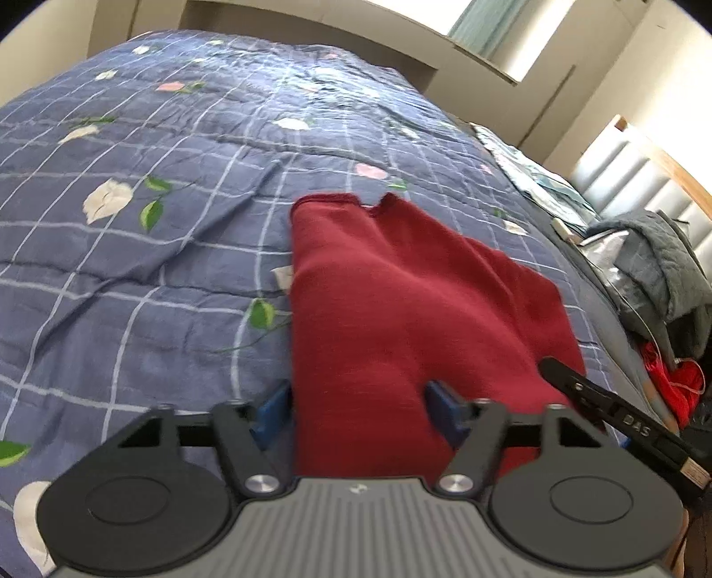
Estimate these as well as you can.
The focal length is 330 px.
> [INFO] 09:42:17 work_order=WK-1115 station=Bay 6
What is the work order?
WK-1115
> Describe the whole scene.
A folded red garment lies on a bed covered with a blue sheet patterned with white lines, leaves and petals. A black gripper is in the foreground, with part of another black device at the right. Behind the bed are pale walls and a window, and grey and red fabric is piled to the right.
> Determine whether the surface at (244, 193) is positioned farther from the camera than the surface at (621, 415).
Yes
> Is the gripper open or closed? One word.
Open
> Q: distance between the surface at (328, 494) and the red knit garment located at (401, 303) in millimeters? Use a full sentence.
A string stretched from the surface at (328, 494) to the red knit garment located at (401, 303) would measure 119 millimeters.
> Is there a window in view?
Yes, at the top.
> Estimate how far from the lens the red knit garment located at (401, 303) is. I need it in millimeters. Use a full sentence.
Relative to the camera, the red knit garment located at (401, 303) sits at a depth of 166 millimeters.
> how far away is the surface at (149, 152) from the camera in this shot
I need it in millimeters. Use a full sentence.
In camera coordinates, the surface at (149, 152) has a depth of 252 millimeters.
